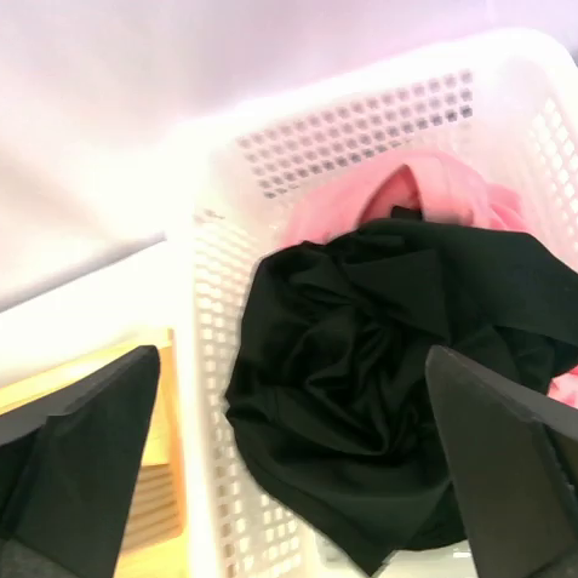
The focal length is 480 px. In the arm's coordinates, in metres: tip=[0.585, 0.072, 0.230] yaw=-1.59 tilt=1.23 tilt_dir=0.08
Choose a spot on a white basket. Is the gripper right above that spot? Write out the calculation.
White basket: at (491, 97)
Spot straight below the gripper: (348, 400)
Error right in the image ≈ 0.100 m
Error up in the image ≈ 0.202 m
Image right, in the arm's axes = (cos(yaw), sin(yaw)) = (cos(-1.59), sin(-1.59)) = (-0.019, -1.000)
Image up, in the arm's axes = (-sin(yaw), cos(yaw)) = (1.000, -0.019)
Move = error right × image right + error up × image up = 0.100 × (-0.019, -1.000) + 0.202 × (1.000, -0.019) = (0.200, -0.104) m
New position = tip + move = (0.585, 0.072) + (0.200, -0.104) = (0.785, -0.032) m
Distance to move = √(0.200² + (-0.104)²) = 0.225 m
Lined up (within 0.02 m)? 0.225 ≥ 0.02, so no
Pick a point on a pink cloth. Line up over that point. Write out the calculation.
Pink cloth: at (427, 181)
Spot straight below the gripper: (348, 400)
Error right in the image ≈ 0.049 m
Error up in the image ≈ 0.103 m
Image right, in the arm's axes = (cos(yaw), sin(yaw)) = (cos(-1.59), sin(-1.59)) = (-0.019, -1.000)
Image up, in the arm's axes = (-sin(yaw), cos(yaw)) = (1.000, -0.019)
Move = error right × image right + error up × image up = 0.049 × (-0.019, -1.000) + 0.103 × (1.000, -0.019) = (0.102, -0.051) m
New position = tip + move = (0.585, 0.072) + (0.102, -0.051) = (0.687, 0.021) m
Distance to move = √(0.102² + (-0.051)²) = 0.114 m
Lined up before moving (within 0.02 m)? 0.114 ≥ 0.02, so no
